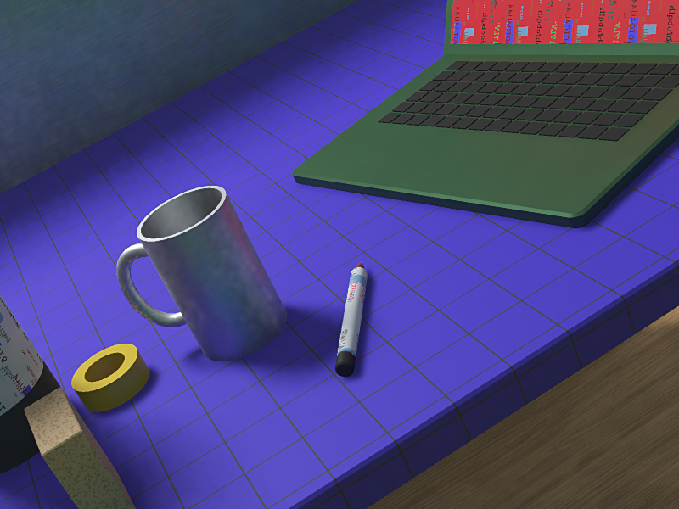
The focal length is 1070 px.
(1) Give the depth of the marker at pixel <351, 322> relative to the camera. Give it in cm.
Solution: approx. 70.2 cm
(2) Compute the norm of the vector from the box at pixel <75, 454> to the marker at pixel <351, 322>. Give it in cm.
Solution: approx. 19.9 cm
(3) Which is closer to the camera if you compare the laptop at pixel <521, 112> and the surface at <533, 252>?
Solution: the surface at <533, 252>
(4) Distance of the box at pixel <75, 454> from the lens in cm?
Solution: approx. 59.8 cm
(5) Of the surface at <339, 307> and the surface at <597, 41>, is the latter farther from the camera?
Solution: yep
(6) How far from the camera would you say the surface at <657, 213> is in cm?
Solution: approx. 69.1 cm
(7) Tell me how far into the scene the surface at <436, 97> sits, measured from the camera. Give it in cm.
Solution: approx. 96.2 cm
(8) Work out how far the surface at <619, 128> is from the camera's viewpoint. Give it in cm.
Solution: approx. 77.9 cm
